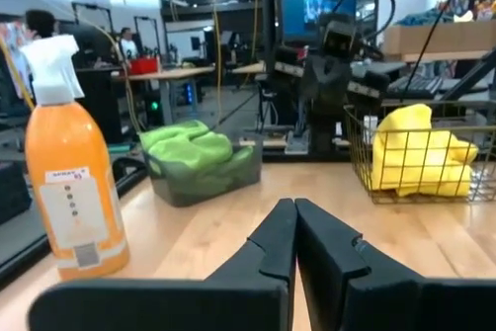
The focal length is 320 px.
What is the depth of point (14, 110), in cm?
445.3
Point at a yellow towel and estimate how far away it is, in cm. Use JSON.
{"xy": [422, 159], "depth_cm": 48.7}
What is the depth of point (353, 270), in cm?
6.1
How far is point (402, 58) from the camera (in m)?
2.202
